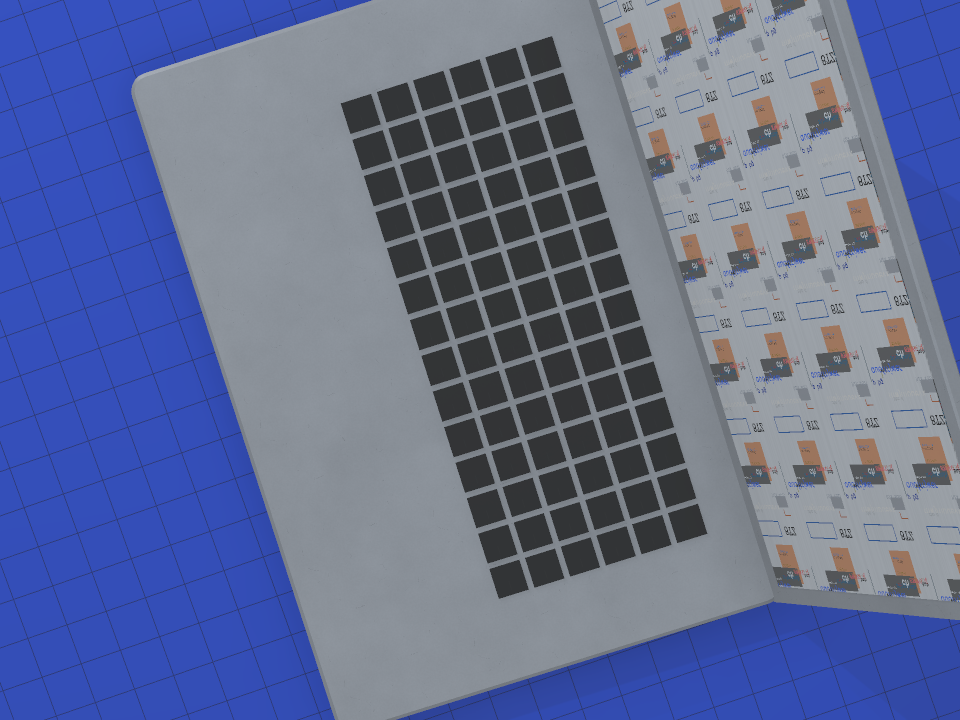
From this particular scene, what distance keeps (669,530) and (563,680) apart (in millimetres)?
97

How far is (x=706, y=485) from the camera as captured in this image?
3.986 feet

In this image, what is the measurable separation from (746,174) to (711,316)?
10.0 centimetres

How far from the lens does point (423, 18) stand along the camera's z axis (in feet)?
3.928

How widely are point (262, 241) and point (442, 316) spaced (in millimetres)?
98

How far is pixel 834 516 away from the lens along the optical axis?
1135 mm

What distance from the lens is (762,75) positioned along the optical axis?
1.067 metres

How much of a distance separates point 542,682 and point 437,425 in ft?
0.476

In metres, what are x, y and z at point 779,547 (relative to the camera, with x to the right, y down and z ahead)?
(0.149, 0.094, 1.195)

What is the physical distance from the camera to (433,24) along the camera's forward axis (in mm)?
1197

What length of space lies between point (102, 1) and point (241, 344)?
0.613 feet

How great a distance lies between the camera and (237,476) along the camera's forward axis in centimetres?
122.7

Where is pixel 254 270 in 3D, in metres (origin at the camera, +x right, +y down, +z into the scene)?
(-0.114, -0.045, 1.207)

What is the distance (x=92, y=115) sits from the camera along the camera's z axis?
121.3 centimetres

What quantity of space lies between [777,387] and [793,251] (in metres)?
0.083

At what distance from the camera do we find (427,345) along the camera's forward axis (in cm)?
120.9

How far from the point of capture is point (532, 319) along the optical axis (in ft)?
3.965

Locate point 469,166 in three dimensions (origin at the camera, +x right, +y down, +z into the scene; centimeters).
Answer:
(-0.5, -9.7, 120.2)
